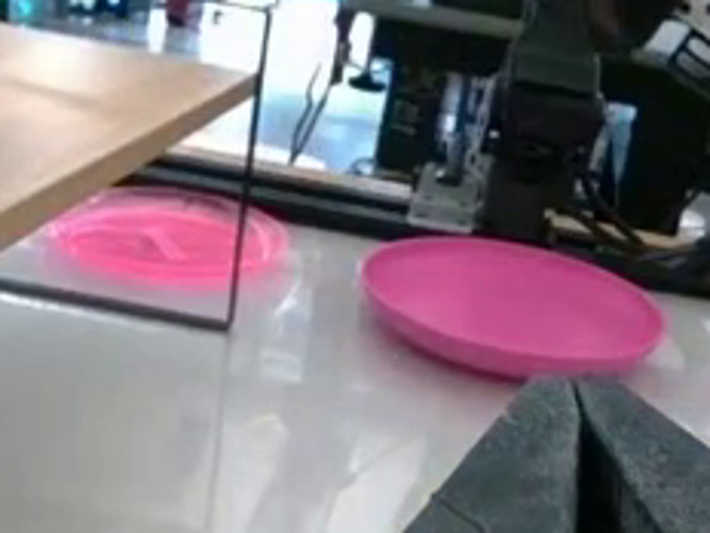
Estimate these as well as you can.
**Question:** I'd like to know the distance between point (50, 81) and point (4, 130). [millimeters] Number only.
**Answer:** 97

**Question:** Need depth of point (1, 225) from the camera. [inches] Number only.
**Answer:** 11.7

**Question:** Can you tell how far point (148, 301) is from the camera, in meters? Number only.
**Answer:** 0.633

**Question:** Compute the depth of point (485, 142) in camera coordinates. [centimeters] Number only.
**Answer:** 78.4

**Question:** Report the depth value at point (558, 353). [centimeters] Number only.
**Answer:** 62.5

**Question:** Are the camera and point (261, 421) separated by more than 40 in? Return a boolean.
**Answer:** False

